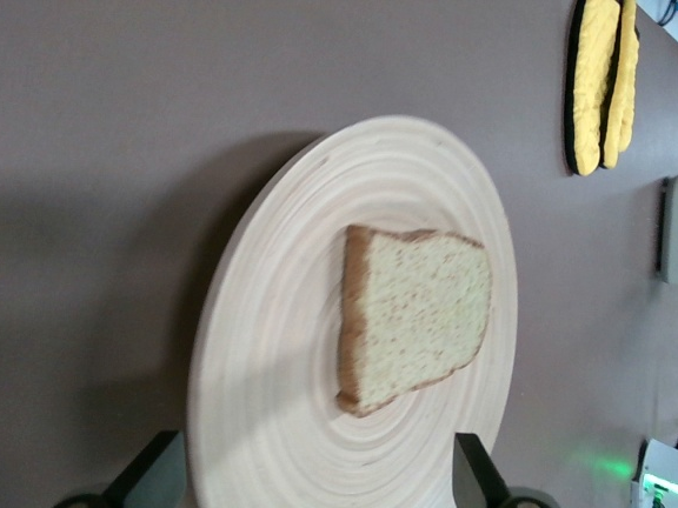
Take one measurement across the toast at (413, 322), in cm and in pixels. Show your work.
Actual size ≈ 11.0 cm
Endpoints: (409, 390), (420, 230)
Size in the image = √((420 - 409)² + (390 - 230)²) = 160 px
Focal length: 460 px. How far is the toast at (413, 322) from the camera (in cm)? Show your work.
Distance from the camera = focal length × actual size / size in the image = 460 × 11.0 / 160 = 31.6 cm
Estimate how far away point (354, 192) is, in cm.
26.3
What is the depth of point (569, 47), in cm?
54.9
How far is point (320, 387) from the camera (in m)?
0.278
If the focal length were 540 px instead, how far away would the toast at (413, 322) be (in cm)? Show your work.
Distance from the camera = focal length × actual size / size in the image = 540 × 11.0 / 160 = 37.1 cm
